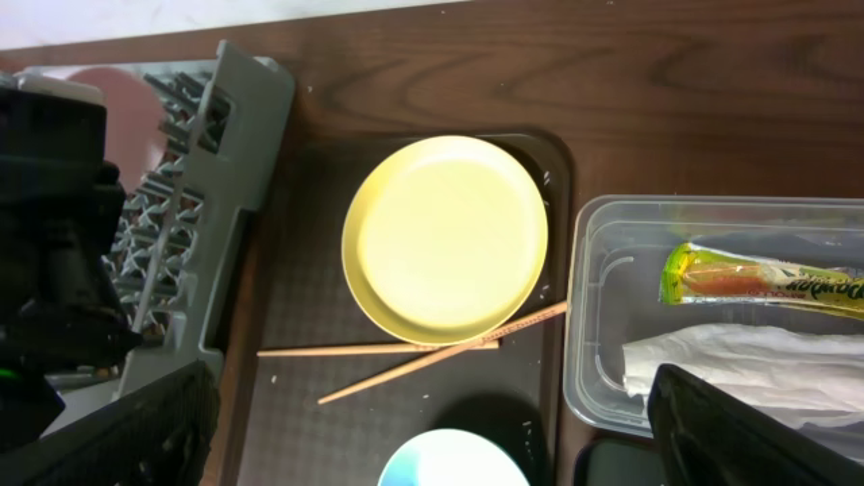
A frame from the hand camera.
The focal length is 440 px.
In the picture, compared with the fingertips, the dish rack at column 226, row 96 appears higher.
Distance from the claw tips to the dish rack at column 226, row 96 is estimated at 41.5 cm.
